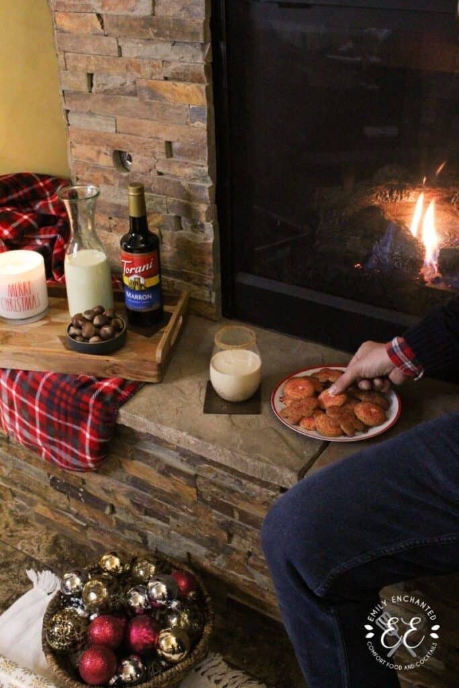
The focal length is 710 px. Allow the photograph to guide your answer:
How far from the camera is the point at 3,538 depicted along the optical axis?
67.8 inches

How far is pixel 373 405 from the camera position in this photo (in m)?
1.30

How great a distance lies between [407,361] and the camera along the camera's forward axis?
4.17ft

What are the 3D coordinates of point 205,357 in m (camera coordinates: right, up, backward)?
(-0.05, -0.03, -1.53)

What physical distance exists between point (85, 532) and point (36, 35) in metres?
1.25

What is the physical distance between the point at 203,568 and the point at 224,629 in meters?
0.13

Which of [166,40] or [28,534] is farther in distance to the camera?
[28,534]

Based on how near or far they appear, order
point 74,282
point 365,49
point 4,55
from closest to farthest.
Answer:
1. point 365,49
2. point 74,282
3. point 4,55

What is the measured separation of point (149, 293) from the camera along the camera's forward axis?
1503mm

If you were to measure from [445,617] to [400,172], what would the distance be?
809 millimetres

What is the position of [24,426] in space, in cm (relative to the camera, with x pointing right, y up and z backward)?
(-43, -17, -149)

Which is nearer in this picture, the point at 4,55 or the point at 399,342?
the point at 399,342

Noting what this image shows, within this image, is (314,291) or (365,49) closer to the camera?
(365,49)

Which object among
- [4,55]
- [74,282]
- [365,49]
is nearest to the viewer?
[365,49]

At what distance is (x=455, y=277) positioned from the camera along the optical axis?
1.40 meters

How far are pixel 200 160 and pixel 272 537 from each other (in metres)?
0.81

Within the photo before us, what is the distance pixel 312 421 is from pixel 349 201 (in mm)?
462

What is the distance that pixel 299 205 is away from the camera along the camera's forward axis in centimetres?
149

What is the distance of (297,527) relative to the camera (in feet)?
3.33

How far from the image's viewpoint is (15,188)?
191cm

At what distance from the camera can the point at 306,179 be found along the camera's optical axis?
145 cm

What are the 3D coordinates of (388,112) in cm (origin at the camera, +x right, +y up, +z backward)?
(29, 42, -130)

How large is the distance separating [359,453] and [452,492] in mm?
149
